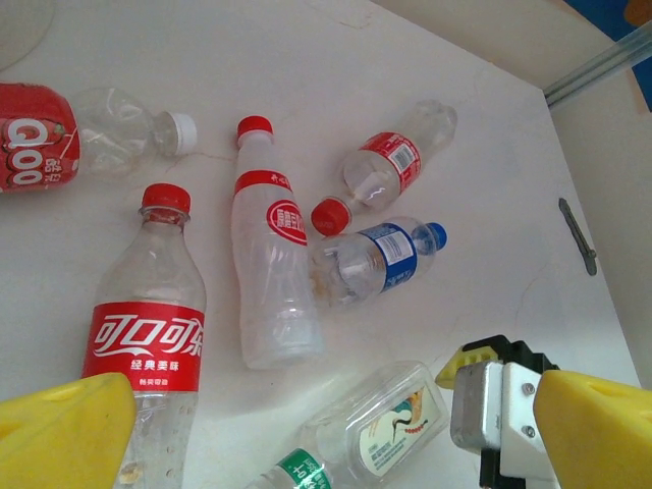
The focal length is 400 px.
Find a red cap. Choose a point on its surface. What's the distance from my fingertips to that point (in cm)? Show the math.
Where the fingertips would meet: pixel (333, 392), depth ≈ 9.4 cm
Red cap: pixel (329, 216), depth ≈ 33.2 cm
Forward = object depth - fingertip depth = 33.2 - 9.4 = 23.8 cm
Right of the fingertips ≈ 0.1 cm
Down from the fingertips ≈ -5.7 cm
Distance = √(forward² + right² + down²) = √(23.8² + 0.1² + (-5.7)²) = 24.5 cm
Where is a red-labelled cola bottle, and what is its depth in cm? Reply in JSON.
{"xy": [144, 341], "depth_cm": 20.8}
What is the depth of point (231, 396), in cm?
28.2
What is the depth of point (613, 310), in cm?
66.1
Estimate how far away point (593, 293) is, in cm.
64.1
